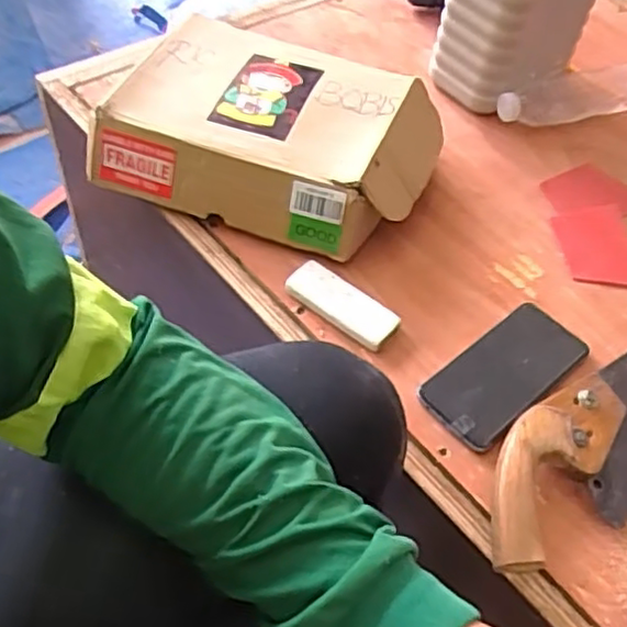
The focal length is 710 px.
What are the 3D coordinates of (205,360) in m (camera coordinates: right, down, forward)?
(-0.063, 0.028, 0.424)

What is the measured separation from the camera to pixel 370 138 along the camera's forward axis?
660 mm

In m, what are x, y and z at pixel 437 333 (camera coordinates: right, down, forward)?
(0.111, 0.017, 0.630)

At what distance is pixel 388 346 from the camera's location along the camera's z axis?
62.0 cm

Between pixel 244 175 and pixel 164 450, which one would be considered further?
pixel 244 175

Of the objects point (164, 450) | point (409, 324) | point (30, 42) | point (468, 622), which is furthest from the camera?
point (30, 42)

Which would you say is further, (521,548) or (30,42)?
(30,42)

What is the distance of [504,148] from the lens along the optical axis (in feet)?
2.623

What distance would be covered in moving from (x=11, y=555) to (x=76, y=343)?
0.518ft

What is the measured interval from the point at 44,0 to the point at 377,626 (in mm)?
1533

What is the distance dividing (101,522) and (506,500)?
0.891 feet

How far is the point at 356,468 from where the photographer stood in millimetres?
441

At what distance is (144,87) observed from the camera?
698mm

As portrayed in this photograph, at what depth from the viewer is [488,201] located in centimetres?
74.3

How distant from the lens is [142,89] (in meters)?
0.696

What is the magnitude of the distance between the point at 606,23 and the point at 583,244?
1.511 ft

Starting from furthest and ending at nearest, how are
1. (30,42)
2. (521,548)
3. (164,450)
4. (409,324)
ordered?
(30,42)
(409,324)
(521,548)
(164,450)

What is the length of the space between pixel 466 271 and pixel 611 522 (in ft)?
0.855

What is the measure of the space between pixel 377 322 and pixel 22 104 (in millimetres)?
931

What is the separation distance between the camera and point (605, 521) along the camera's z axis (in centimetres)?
53.4

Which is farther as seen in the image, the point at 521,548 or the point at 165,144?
the point at 165,144

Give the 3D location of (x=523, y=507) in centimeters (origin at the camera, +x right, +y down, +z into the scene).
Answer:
(14.8, 13.6, 49.7)

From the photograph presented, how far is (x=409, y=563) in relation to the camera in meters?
0.357
